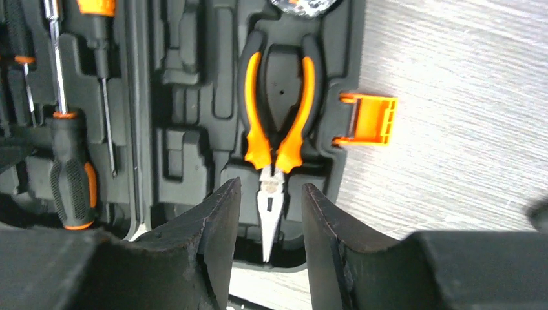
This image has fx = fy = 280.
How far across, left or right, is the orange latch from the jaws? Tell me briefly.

Estimate: 7.6cm right.

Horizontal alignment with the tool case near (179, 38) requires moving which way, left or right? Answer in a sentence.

Pretty sure it's left.

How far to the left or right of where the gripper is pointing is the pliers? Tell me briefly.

Around 0.9cm left.

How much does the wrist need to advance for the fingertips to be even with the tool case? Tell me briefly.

Something like 10.2cm.

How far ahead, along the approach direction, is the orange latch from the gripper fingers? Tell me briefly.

The orange latch: 7.3cm.

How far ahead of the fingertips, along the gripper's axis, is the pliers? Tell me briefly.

Roughly 4.5cm.

